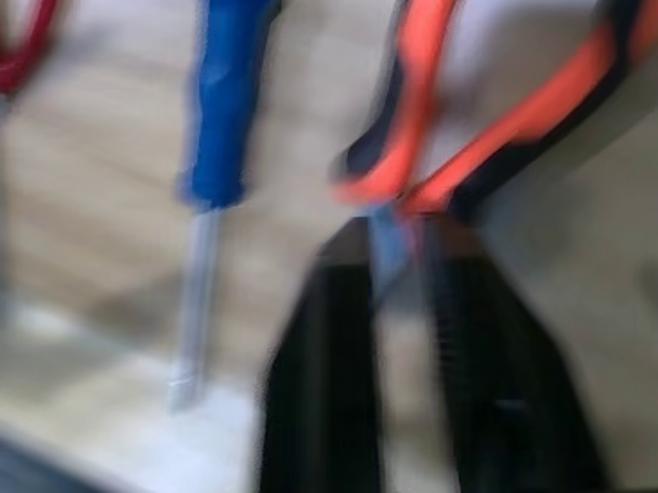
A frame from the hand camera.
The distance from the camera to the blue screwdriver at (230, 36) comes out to 197 mm.
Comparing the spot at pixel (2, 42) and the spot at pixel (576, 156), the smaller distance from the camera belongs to the spot at pixel (576, 156).
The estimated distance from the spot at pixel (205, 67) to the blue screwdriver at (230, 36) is 12 mm.
